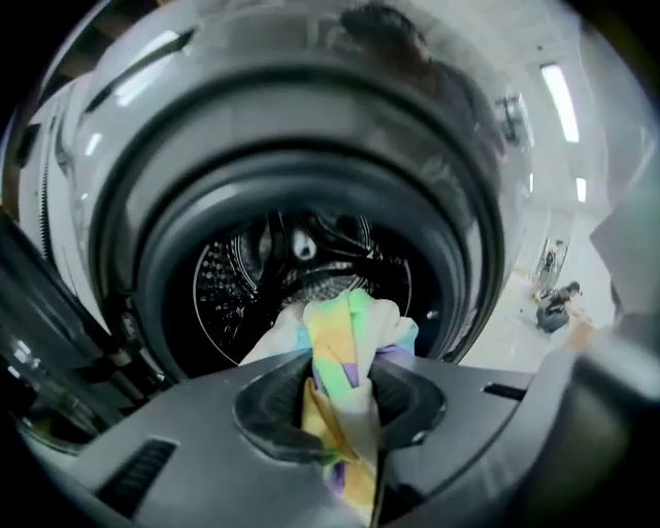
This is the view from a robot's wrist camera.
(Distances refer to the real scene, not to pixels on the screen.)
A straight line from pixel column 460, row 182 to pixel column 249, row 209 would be 14.8 cm long.
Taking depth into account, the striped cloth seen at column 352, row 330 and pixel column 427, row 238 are 8.9 cm apart.
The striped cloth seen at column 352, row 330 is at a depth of 8.6 cm.
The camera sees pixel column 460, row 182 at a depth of 8.9 cm.
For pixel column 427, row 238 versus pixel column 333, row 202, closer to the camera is pixel column 333, row 202.
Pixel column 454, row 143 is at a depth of 7.2 cm.
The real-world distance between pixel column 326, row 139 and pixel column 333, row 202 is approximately 3.5 cm.
